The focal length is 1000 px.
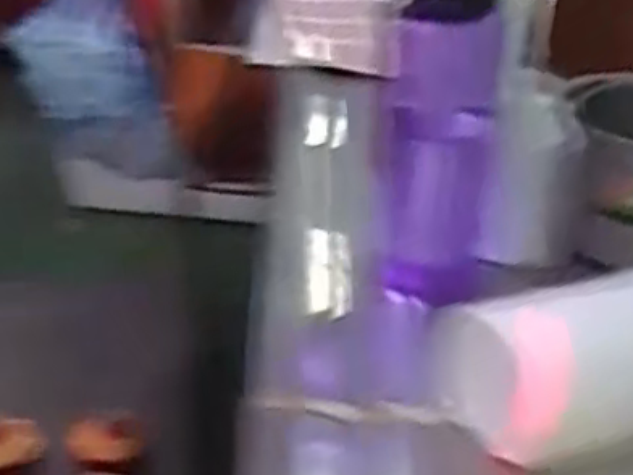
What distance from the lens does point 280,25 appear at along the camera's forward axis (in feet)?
3.55

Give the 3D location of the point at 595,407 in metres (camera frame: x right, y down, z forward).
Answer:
(0.144, 0.088, 0.517)

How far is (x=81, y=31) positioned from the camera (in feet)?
4.02

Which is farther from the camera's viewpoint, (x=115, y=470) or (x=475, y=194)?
(x=115, y=470)

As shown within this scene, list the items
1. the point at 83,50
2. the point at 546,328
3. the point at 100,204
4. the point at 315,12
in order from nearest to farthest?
the point at 546,328 → the point at 315,12 → the point at 83,50 → the point at 100,204

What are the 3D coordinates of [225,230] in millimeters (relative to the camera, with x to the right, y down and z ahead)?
(-198, -15, 2181)

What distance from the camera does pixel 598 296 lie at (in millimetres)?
511

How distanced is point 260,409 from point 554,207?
0.849ft

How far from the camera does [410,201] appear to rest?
655 millimetres

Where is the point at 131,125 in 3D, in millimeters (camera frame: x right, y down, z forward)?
(-266, -161, 1448)

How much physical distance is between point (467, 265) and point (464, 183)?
56 millimetres

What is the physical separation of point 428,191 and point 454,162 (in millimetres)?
29

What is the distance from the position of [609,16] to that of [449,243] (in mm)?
469

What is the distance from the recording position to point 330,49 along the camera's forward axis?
989 millimetres

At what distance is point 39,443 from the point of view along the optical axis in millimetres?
1151

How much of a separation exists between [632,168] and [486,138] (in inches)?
3.75

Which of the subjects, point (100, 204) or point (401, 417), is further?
point (100, 204)

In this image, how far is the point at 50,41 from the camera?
49.57 inches

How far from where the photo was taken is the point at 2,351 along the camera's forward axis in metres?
1.86

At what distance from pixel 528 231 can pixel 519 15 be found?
0.51 metres

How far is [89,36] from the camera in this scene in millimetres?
1224

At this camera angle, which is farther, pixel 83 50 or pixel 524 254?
pixel 83 50

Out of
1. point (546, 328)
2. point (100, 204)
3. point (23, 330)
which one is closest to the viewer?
point (546, 328)
